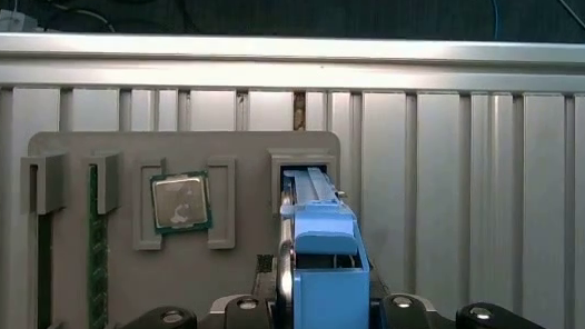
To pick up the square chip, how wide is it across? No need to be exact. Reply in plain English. Maybe 3 cm.
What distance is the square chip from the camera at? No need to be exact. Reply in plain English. Around 28 cm.
